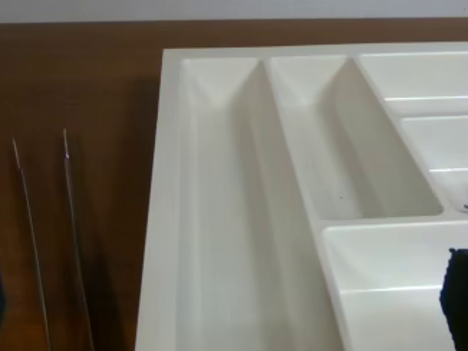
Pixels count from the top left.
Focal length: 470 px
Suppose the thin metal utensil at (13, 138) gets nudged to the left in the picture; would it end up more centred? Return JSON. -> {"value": "no"}
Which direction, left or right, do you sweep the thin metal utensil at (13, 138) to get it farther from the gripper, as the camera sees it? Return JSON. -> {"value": "left"}
